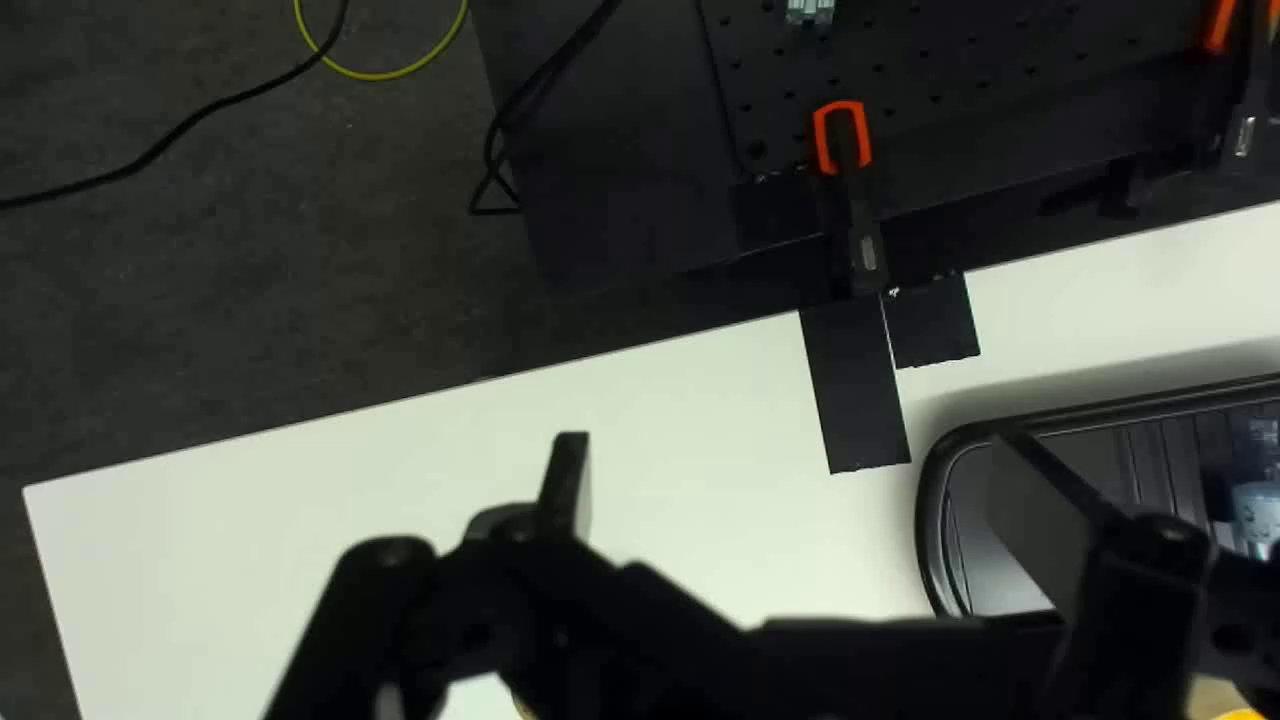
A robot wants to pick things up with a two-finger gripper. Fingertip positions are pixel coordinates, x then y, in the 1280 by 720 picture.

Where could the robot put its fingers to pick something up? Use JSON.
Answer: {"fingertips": [[810, 203], [884, 191]]}

